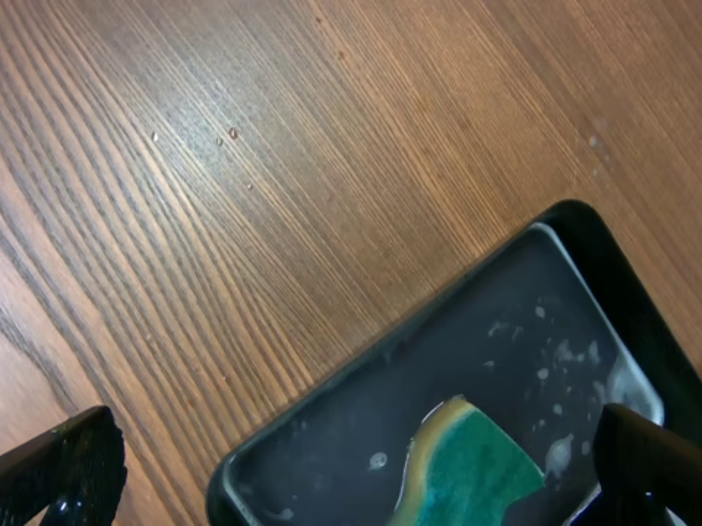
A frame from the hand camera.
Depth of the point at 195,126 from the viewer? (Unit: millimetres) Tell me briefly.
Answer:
268 mm from the camera.
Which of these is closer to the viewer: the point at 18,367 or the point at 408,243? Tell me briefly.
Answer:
The nearer one is the point at 18,367.
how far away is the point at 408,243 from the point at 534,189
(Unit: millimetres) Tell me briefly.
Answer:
About 101 mm apart.
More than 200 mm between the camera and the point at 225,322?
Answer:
yes
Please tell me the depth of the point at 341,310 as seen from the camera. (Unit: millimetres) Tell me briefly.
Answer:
279 mm or so.
